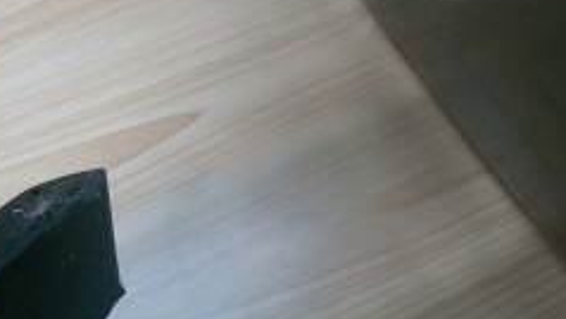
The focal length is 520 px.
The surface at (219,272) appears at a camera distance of 14cm.
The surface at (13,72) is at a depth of 18cm.
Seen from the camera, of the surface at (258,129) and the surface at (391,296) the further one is the surface at (258,129).
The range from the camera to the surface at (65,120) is 17cm.
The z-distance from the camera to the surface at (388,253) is 14cm.
